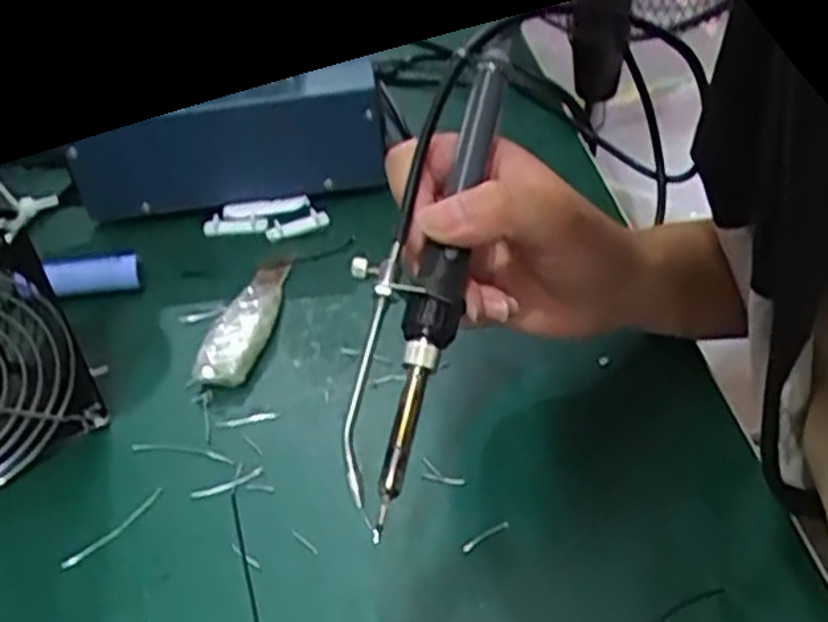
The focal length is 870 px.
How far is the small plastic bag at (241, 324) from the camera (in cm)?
44.5
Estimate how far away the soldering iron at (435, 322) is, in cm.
31.2
